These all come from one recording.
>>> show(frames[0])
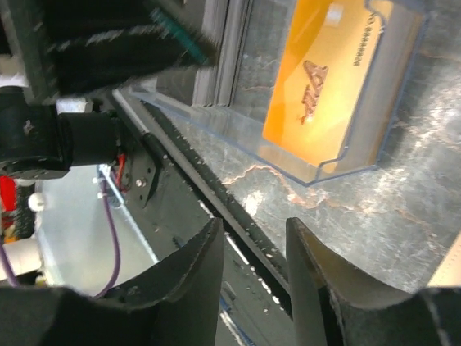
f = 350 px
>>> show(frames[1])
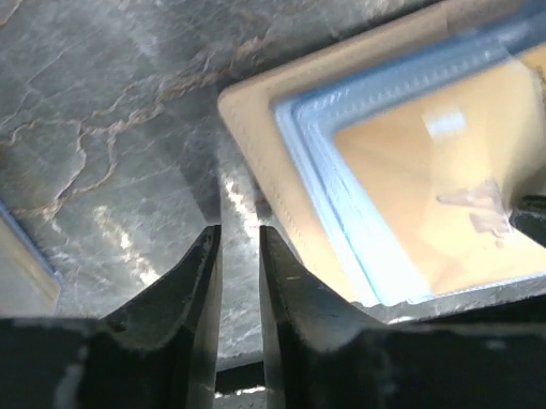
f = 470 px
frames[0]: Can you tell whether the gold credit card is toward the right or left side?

Right

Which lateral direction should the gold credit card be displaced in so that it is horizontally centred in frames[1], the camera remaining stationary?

Left

